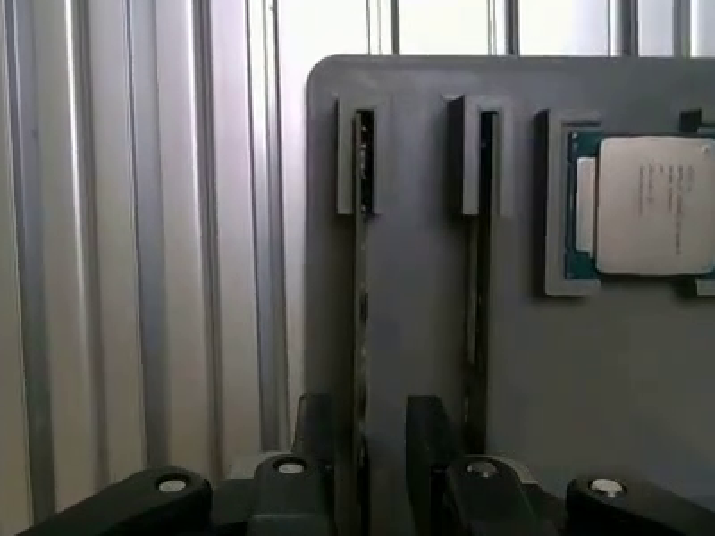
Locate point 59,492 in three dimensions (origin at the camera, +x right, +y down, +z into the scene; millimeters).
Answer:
(-101, 76, 238)

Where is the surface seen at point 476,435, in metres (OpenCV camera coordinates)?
(0.037, 0.052, 0.227)

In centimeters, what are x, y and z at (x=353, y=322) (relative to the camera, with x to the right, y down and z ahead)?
(-0.2, 1.7, 23.2)

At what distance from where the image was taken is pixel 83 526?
0.090 meters

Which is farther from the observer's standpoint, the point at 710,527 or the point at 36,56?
the point at 36,56

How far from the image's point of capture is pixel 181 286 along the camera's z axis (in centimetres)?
23.4

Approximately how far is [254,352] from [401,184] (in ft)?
0.243

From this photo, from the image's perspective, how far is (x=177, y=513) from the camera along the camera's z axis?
97mm

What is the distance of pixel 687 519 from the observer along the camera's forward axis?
9.8cm

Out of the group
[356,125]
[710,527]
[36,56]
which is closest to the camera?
[710,527]

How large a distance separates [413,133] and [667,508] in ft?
0.483

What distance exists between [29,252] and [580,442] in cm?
19.3

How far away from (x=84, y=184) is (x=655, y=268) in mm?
184

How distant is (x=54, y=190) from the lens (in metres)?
0.228

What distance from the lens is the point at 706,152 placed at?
216 mm

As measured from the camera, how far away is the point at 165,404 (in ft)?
0.782

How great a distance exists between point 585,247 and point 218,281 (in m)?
0.117

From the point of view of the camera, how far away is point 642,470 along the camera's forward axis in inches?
9.51

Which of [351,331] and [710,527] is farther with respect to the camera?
[351,331]

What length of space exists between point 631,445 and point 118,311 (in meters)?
0.175

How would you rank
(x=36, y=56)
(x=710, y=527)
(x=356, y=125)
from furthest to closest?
(x=36, y=56), (x=356, y=125), (x=710, y=527)

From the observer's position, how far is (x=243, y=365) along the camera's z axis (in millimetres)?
237
